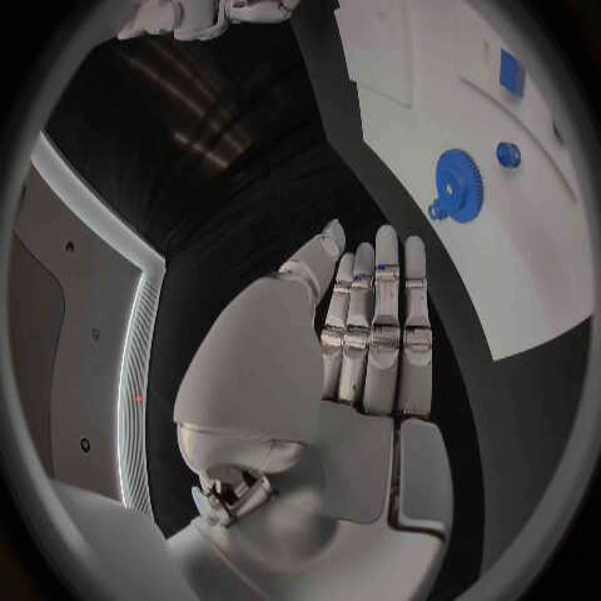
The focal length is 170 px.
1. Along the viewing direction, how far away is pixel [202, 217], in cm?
It's about 124.5 cm away.
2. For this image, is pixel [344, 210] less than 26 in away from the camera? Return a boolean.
False
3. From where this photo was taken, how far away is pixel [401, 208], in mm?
Close to 269 mm.
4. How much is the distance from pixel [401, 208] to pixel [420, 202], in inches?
Straight line: 3.3 in.
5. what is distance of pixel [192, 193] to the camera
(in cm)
About 107.3 cm from the camera.
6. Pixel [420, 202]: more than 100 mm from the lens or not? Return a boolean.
True
